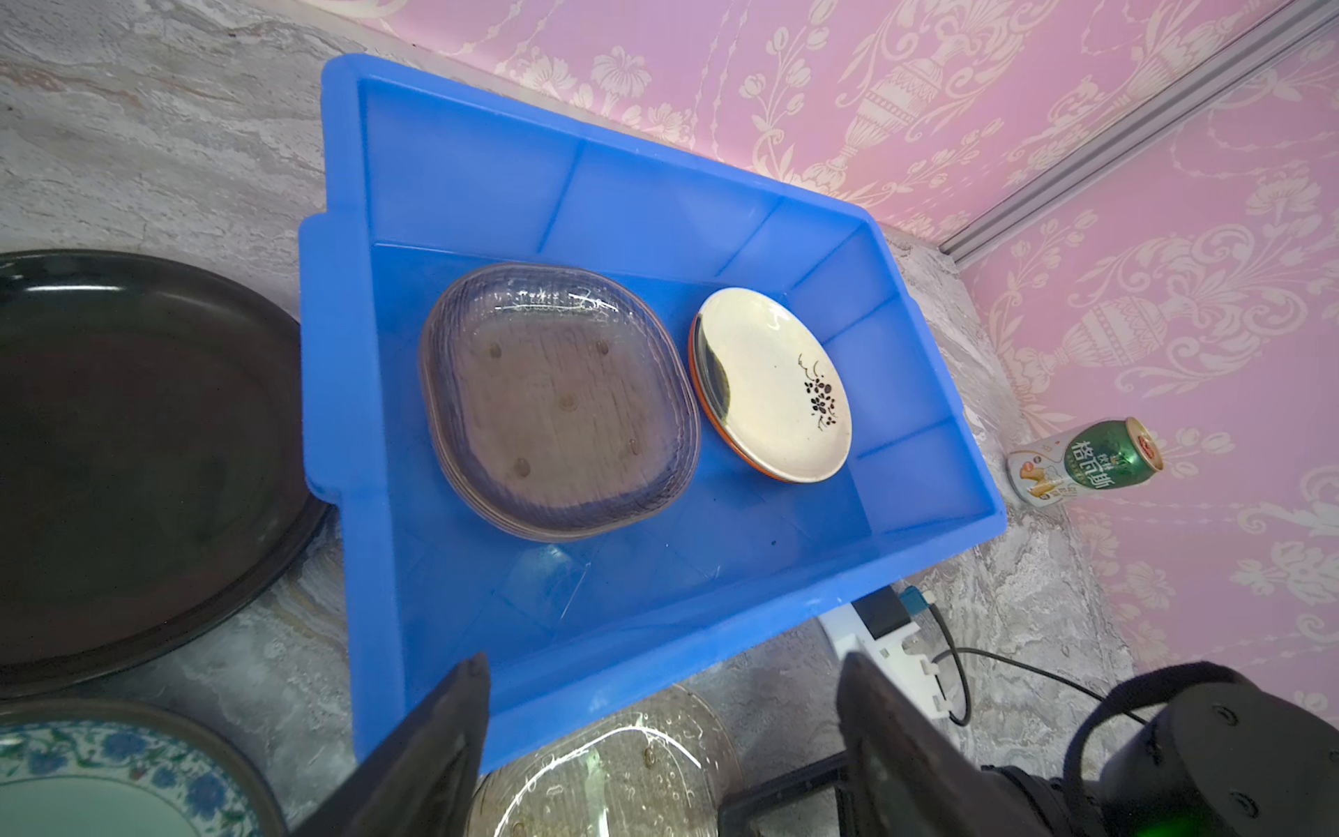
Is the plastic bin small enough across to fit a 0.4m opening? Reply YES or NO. YES
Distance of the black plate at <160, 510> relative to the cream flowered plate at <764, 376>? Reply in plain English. It's about 0.334m.
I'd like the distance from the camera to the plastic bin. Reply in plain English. That's 0.235m.
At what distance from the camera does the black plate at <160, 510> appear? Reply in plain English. Estimated at 0.177m.
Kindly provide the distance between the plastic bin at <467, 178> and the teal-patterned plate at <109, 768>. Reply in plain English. Somewhere around 0.246m.
